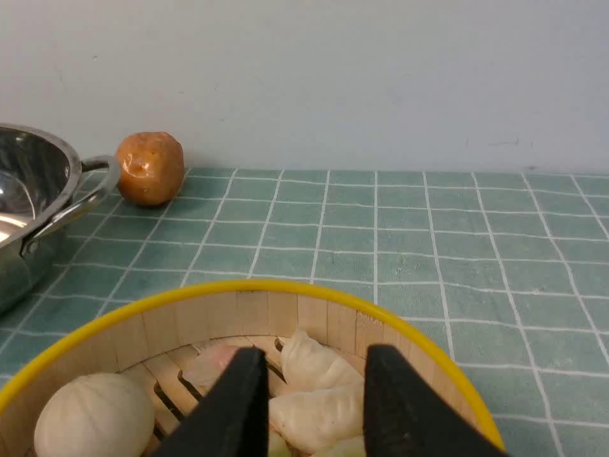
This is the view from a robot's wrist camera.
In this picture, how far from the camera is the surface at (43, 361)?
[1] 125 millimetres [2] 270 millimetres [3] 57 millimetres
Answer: 2
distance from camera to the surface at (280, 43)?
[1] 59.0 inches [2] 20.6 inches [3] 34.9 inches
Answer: 2
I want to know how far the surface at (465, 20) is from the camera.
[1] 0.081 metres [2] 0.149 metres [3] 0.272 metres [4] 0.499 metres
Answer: 4
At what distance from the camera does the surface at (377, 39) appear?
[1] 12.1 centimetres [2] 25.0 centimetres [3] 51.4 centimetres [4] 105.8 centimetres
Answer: 3
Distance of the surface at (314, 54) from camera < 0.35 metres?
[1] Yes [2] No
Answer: 2
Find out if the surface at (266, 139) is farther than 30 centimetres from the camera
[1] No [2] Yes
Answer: 2
